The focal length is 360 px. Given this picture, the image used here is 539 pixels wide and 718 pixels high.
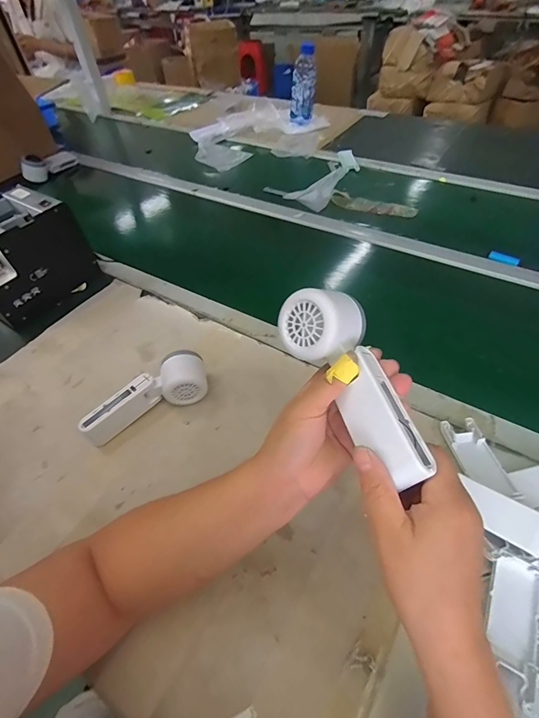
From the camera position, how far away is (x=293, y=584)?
1.118ft

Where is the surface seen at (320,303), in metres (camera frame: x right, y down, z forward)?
(0.039, -0.043, 0.276)

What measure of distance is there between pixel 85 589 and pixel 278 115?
1.309 meters

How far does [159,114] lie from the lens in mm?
1281

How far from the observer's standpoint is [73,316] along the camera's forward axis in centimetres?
61.3

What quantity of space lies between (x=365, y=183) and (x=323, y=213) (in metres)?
0.180

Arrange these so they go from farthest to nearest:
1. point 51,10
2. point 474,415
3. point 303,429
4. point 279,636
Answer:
1. point 51,10
2. point 474,415
3. point 279,636
4. point 303,429

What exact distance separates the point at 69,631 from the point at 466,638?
0.929 ft

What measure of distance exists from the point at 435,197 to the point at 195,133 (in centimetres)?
74.9

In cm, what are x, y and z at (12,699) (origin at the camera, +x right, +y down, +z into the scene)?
(-15.1, 20.0, 20.9)

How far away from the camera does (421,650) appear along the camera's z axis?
0.662 ft

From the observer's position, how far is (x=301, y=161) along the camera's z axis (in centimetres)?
102.2

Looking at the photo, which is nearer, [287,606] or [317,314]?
[317,314]

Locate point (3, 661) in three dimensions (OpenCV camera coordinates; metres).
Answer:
(-0.155, 0.177, 0.208)

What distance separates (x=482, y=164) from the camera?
1240 mm

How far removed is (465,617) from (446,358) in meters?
0.579

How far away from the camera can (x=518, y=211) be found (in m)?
0.775

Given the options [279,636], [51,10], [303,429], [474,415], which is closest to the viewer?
[303,429]

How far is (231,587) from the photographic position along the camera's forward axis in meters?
0.340

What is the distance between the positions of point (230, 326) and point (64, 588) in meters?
0.388

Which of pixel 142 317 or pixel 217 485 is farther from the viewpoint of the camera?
pixel 142 317

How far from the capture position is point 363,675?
0.970 feet
